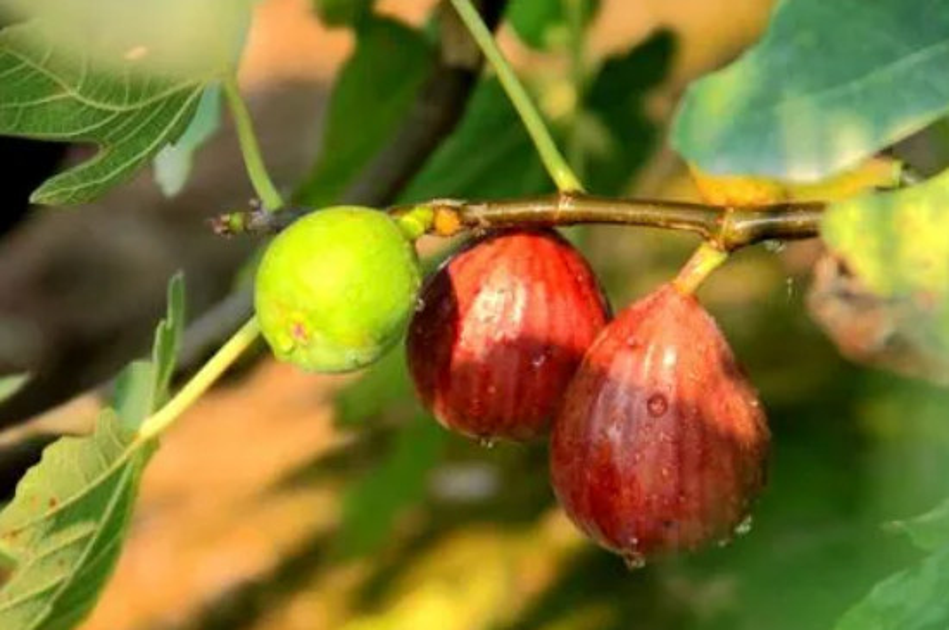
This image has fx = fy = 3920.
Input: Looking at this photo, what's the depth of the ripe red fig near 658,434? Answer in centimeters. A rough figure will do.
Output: 76 cm
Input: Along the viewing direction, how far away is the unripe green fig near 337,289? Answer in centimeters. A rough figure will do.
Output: 75 cm
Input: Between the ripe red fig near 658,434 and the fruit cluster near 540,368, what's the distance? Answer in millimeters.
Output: 38 mm
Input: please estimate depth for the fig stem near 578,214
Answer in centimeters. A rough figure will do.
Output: 79 cm
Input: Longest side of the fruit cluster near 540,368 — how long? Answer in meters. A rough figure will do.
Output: 0.10 m
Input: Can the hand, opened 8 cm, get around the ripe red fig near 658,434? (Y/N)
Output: Y
